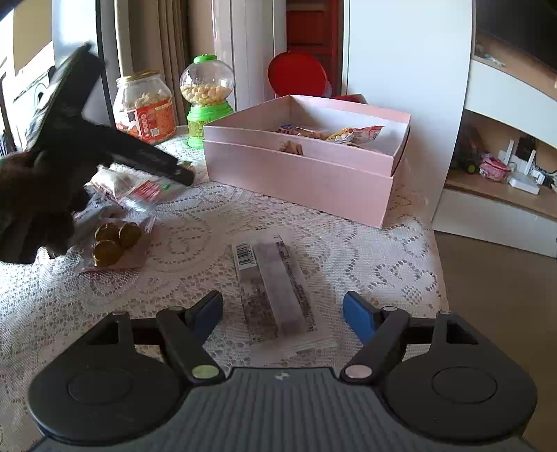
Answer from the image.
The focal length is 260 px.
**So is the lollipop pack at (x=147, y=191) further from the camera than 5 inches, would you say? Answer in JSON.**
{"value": true}

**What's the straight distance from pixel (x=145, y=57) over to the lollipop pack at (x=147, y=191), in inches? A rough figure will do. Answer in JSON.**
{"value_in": 23}

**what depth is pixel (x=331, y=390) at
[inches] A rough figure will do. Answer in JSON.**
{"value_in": 2}

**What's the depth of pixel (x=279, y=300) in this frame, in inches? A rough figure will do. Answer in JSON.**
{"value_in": 6}

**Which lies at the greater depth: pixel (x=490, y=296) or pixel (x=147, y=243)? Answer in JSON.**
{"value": "pixel (x=490, y=296)"}

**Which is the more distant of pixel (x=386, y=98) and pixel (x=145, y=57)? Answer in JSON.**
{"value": "pixel (x=386, y=98)"}

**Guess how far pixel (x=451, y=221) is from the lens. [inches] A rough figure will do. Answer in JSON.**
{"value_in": 38}

